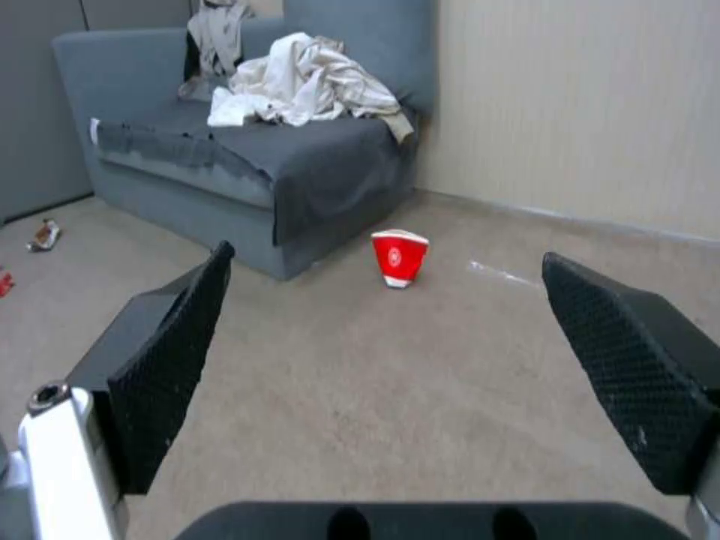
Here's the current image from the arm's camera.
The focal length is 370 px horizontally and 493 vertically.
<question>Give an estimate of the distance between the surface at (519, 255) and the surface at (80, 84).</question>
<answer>1.79 meters</answer>
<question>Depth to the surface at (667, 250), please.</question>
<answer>1.02 meters</answer>
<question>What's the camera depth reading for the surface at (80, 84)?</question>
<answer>1.51 meters</answer>
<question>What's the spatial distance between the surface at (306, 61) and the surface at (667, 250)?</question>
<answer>1.17 meters</answer>
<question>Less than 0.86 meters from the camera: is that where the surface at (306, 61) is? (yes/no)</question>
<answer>No</answer>
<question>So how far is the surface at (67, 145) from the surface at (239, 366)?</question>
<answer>1.53 meters</answer>
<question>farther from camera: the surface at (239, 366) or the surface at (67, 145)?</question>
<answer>The surface at (67, 145)</answer>
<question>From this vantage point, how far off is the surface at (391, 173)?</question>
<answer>1.24 meters</answer>
